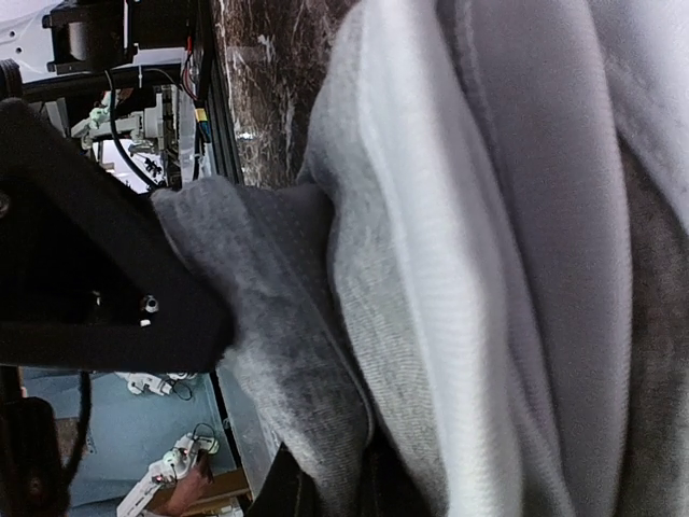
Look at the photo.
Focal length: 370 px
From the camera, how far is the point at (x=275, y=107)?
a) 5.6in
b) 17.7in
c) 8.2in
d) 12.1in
a)
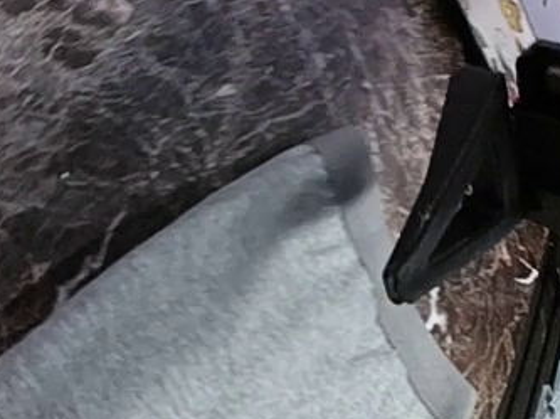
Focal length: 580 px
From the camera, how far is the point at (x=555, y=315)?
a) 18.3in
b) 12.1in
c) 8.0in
a)
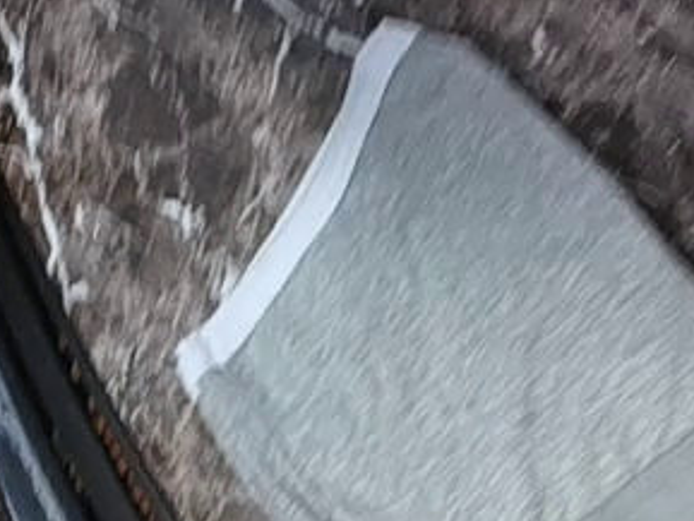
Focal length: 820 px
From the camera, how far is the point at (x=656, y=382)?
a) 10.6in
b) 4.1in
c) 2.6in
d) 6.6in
a)
